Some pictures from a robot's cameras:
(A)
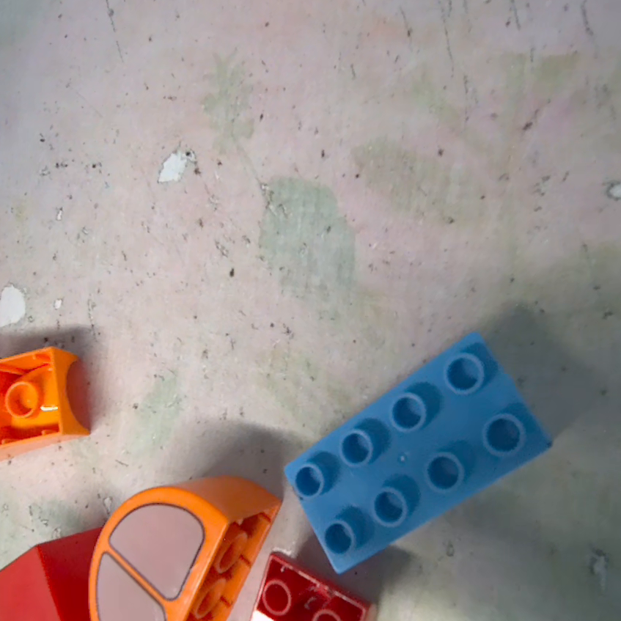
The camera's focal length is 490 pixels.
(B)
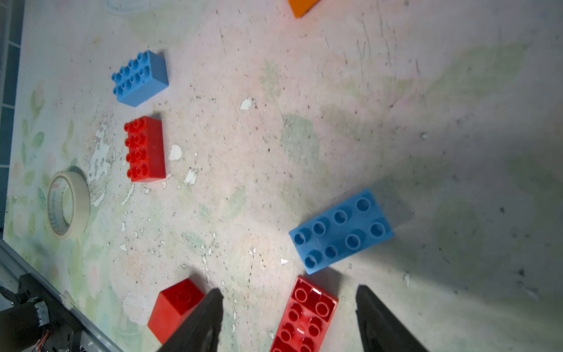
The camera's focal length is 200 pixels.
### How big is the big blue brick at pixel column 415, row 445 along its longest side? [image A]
approx. 6.3 centimetres

